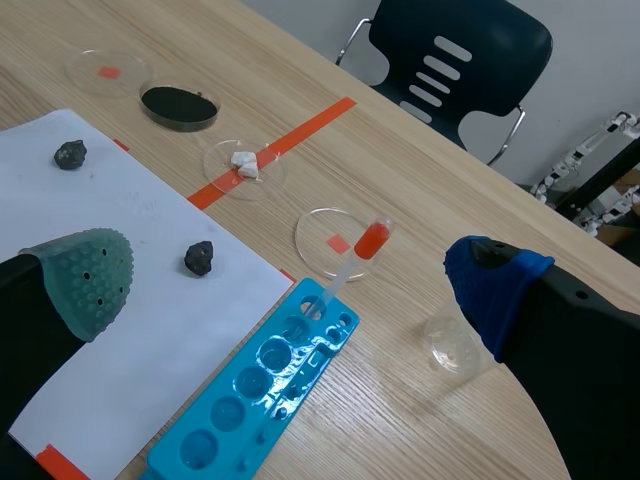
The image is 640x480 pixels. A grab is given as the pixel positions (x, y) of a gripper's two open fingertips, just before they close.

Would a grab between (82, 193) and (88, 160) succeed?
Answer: No

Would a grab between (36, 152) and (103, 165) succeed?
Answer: Yes

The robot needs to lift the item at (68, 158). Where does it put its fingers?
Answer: [[44, 144], [98, 174]]

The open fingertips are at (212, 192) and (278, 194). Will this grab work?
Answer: No

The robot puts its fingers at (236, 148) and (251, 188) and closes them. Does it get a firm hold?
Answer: Yes

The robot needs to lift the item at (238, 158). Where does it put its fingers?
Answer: [[221, 167], [263, 167]]

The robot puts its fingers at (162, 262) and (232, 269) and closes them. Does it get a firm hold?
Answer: Yes

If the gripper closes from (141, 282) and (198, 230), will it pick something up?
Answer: No

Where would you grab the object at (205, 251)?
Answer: [[172, 257], [224, 263]]

